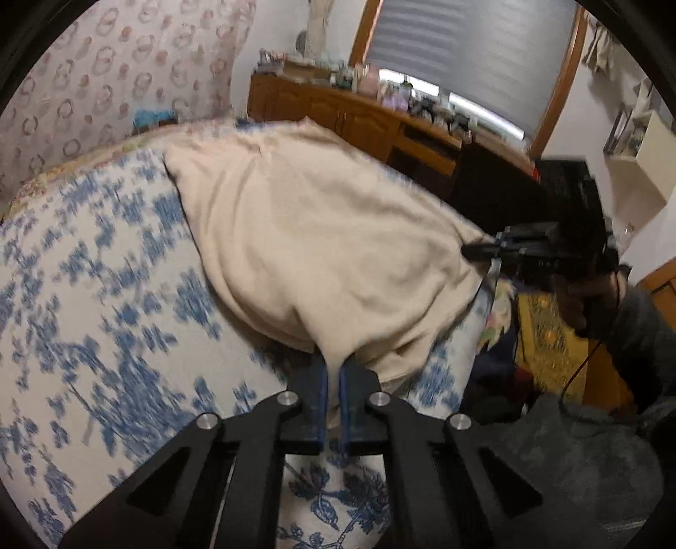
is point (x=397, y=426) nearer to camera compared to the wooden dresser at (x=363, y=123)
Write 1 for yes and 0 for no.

1

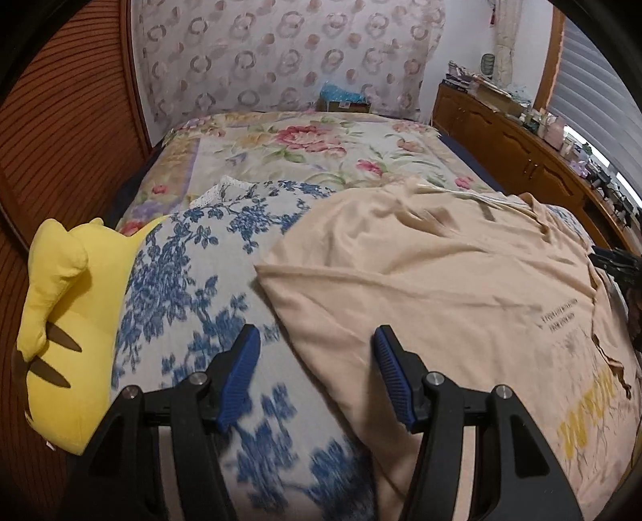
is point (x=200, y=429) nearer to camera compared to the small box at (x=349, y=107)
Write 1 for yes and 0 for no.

1

